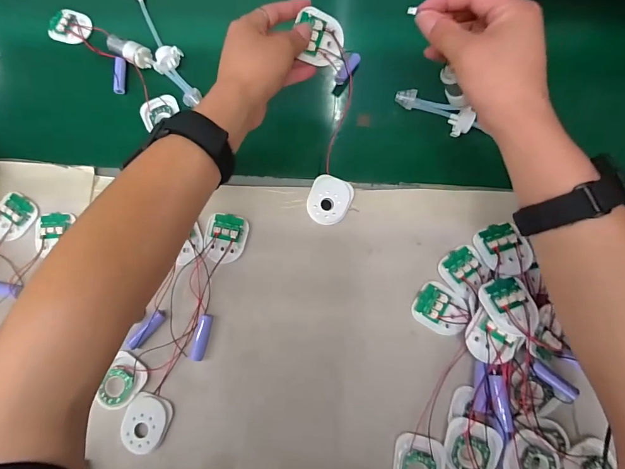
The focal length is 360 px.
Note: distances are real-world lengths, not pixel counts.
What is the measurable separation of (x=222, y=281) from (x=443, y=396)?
26.9cm

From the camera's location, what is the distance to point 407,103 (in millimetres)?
457

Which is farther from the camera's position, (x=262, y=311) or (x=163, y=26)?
(x=163, y=26)

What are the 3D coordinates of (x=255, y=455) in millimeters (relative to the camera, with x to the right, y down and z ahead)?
(-63, 237, 385)

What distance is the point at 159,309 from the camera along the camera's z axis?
0.39m

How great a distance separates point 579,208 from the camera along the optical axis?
0.28 metres

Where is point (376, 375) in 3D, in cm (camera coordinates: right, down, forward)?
(6.9, 15.7, 41.2)

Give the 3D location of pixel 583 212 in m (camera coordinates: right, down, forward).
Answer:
(0.196, -0.017, 0.280)

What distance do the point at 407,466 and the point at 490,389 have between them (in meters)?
0.11

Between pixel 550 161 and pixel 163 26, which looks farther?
pixel 163 26

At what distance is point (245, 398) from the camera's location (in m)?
0.40

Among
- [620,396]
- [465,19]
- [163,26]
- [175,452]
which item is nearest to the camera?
[620,396]

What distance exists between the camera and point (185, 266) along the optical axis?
0.40 metres

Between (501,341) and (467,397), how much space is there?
71 millimetres

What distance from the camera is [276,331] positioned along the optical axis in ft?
1.36

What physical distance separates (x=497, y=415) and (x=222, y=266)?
317 millimetres

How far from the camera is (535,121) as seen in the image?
0.29 meters

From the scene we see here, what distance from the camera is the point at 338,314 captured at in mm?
422

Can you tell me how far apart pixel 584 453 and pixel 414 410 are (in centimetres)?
17.1

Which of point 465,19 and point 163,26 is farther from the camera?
point 163,26

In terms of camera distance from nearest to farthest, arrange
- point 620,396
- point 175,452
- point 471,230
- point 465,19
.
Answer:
1. point 620,396
2. point 465,19
3. point 175,452
4. point 471,230

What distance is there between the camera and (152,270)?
0.22 meters

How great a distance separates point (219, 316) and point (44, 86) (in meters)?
0.49
